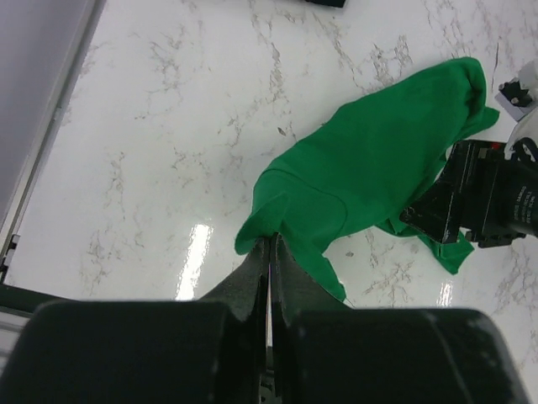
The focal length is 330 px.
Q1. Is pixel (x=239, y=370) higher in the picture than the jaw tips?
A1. no

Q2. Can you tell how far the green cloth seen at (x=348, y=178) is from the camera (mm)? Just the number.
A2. 420

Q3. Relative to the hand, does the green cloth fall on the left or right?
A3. right

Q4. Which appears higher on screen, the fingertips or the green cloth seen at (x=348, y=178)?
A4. the green cloth seen at (x=348, y=178)

